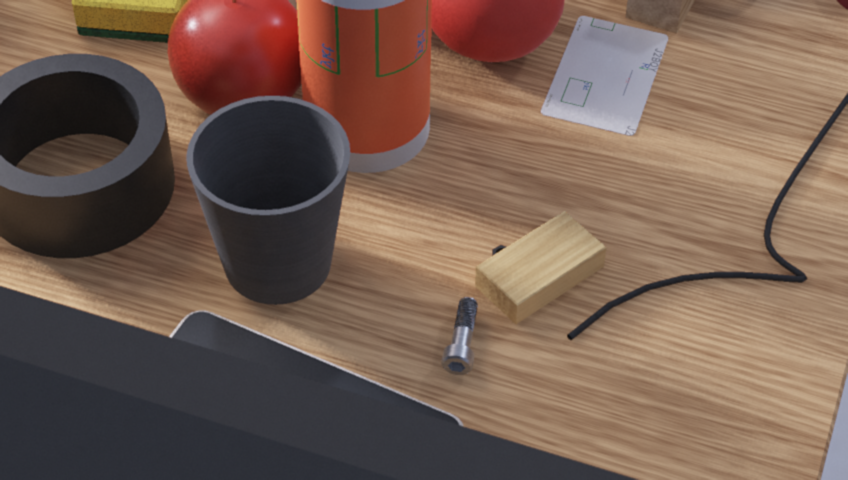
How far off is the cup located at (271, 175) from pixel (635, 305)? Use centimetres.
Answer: Approx. 19.8 centimetres
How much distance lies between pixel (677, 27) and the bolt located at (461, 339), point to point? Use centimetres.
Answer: Approx. 26.7 centimetres
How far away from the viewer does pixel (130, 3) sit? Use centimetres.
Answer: Approx. 99.0 centimetres
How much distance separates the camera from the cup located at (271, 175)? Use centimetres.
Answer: Approx. 89.3 centimetres
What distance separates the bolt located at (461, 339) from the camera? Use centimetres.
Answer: Approx. 85.4 centimetres
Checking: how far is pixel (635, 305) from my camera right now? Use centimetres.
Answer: Approx. 88.5 centimetres
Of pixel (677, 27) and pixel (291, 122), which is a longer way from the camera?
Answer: Pixel (677, 27)
